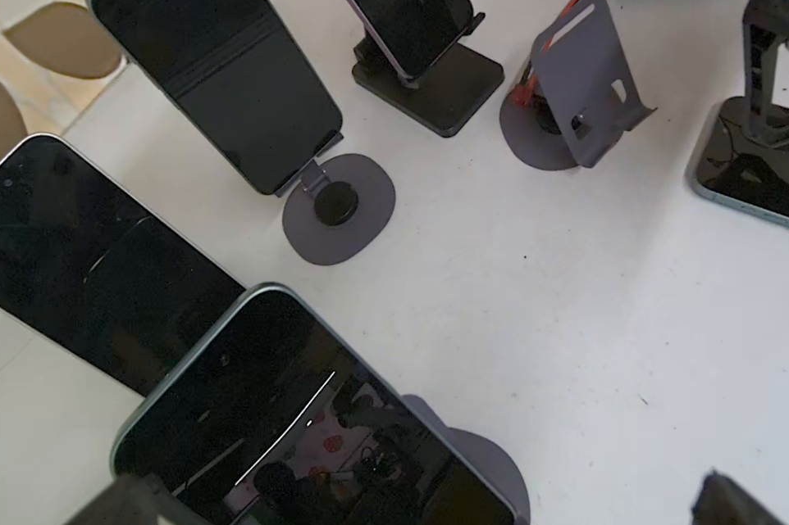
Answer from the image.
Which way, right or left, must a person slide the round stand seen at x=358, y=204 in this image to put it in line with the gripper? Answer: Right
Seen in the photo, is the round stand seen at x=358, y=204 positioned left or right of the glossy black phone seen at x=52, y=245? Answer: Right
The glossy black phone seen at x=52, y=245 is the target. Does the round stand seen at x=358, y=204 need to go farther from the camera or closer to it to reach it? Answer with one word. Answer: Closer
